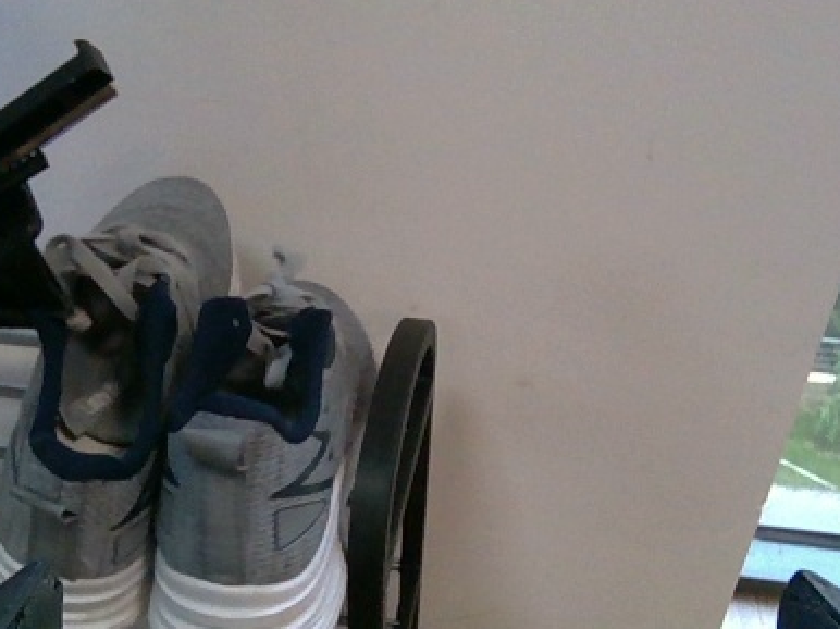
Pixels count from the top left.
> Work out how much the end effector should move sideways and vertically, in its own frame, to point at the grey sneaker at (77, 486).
4.7 inches to the left, 5.4 inches down
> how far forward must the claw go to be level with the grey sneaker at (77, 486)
8.2 inches
